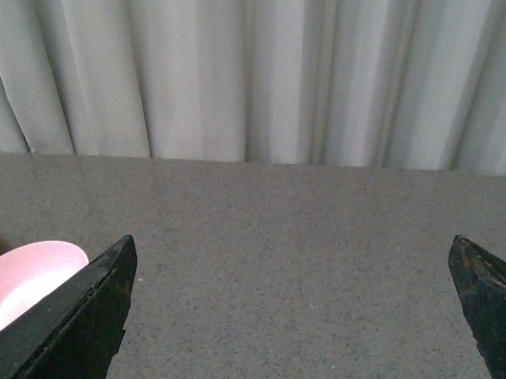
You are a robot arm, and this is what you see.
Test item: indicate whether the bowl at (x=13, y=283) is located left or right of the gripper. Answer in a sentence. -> For alignment with the bowl at (x=13, y=283), the direction of travel is left.
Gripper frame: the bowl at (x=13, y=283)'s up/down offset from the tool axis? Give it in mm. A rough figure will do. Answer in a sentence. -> The end-effector-frame vertical offset from the gripper line to the bowl at (x=13, y=283) comes out to 265 mm down.
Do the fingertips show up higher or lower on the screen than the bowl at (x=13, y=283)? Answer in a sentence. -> In the photo, the fingertips appear higher than the bowl at (x=13, y=283).
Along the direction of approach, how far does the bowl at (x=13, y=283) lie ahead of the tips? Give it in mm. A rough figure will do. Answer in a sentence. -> Counting only the direction the gripper points, the bowl at (x=13, y=283) is ahead of the jaw tips by 222 mm.
